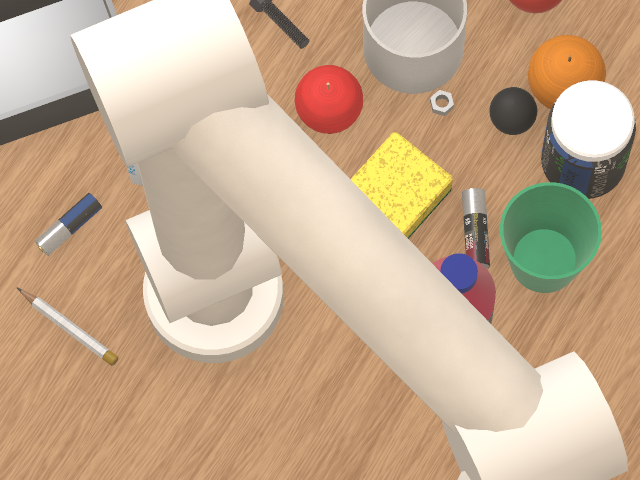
Checking: how far is the pencil located at (70, 328) from my camera right now?
=> Roughly 2.16 metres from the viewpoint.
What's the length of the vector from the pencil located at (70, 328) to the battery located at (68, 224)?
=> approx 0.09 metres
Can you tell how far the spot at pixel (374, 28) is from the camera?
=> Depth: 2.24 metres.
the camera and the spot at pixel (459, 402) less than 2.9 metres apart? (Y/N)
=> Y
What distance separates the battery located at (68, 224) from the camera?
=> Looks like 2.18 metres.
Report the depth value at the jar located at (589, 138).
=> About 2.09 metres from the camera.
How far away from the viewer does the spot at pixel (35, 429) sit?
=> It's about 2.14 metres away.
The spot at pixel (214, 336): more than 3.8 metres from the lens or not? (Y/N)
=> N
